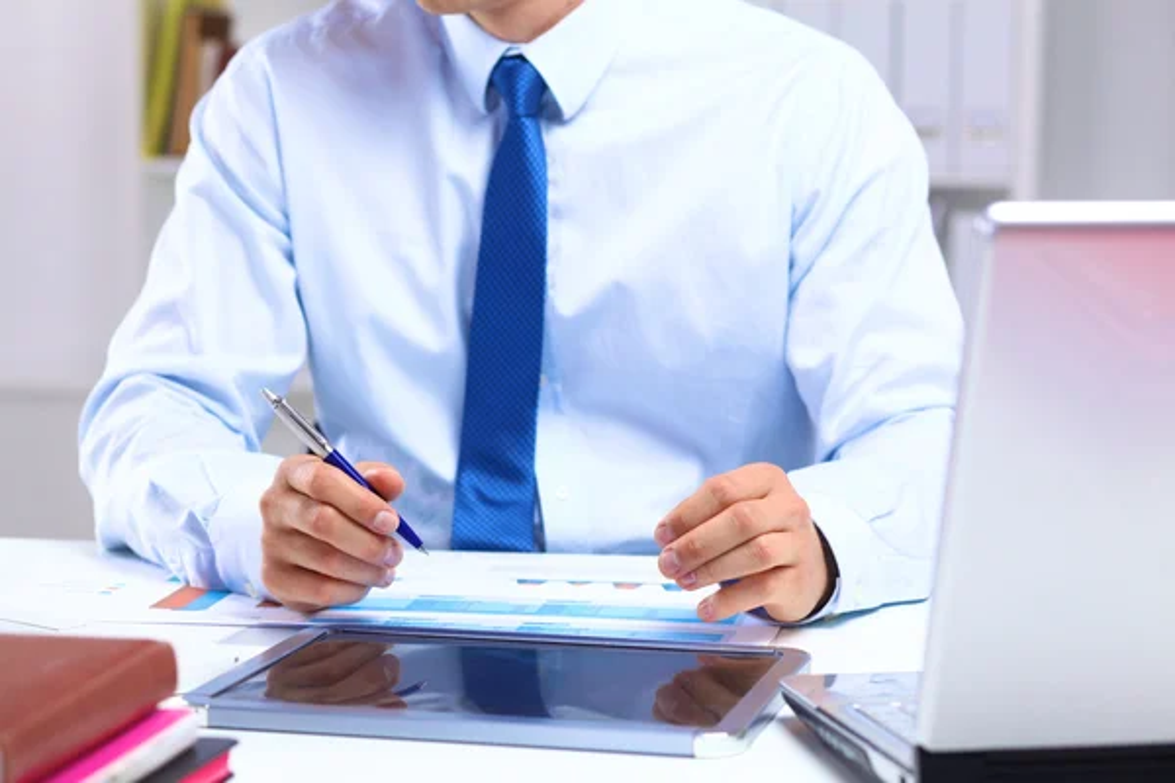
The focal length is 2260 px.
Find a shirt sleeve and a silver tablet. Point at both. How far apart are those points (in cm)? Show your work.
Shirt sleeve: at (870, 343), depth: about 142.7 cm
Silver tablet: at (504, 693), depth: about 100.7 cm
Offset across the image: about 27.1 cm
Depth offset = 142.7 - 100.7 = 42.0 cm
Distance = sqrt(offset across the image^2 + depth offset^2) = sqrt(27.1^2 + 42.0^2) = 50.0 cm
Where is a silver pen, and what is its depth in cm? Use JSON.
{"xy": [329, 455], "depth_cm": 116.5}
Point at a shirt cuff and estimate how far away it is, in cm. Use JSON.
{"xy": [241, 527], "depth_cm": 124.0}
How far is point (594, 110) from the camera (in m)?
1.506
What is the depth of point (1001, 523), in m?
0.814
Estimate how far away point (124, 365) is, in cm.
143.8
